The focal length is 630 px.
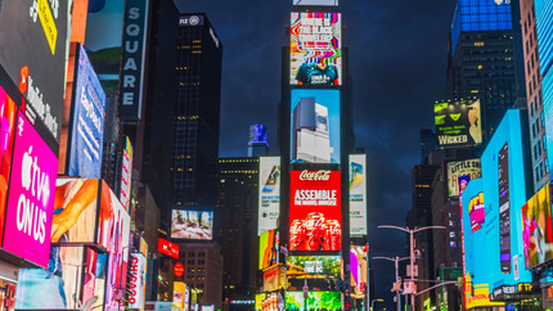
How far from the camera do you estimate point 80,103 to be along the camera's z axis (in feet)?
149

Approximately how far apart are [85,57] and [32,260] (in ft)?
64.1

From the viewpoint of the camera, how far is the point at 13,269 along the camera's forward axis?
32.6m

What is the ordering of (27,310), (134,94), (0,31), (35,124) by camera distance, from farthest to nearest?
(134,94), (27,310), (35,124), (0,31)

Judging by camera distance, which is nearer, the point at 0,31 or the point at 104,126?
the point at 0,31

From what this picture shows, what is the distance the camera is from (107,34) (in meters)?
51.0

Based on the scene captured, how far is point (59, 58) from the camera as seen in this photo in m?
34.5

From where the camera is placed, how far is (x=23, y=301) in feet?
147

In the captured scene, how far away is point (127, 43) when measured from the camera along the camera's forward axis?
53410 mm

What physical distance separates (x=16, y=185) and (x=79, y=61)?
760 inches

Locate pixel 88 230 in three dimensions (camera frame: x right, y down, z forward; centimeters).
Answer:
(-1368, 555, 4680)

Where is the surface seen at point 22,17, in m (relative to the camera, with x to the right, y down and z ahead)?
(-10.63, -5.77, 27.68)

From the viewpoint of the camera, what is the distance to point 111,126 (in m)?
62.7

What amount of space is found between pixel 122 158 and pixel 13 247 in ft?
133

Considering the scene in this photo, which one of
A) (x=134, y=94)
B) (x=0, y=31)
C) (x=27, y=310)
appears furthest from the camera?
(x=134, y=94)

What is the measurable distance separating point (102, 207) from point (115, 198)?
7.28 m

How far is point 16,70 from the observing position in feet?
89.0

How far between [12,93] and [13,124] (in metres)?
1.26

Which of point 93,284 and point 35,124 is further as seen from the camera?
point 93,284

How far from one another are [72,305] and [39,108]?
65.4 feet

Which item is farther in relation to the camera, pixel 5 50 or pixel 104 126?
pixel 104 126

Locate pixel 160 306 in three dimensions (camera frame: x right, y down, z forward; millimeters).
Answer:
(-9786, 12831, 53387)

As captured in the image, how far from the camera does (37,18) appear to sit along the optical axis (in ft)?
99.0
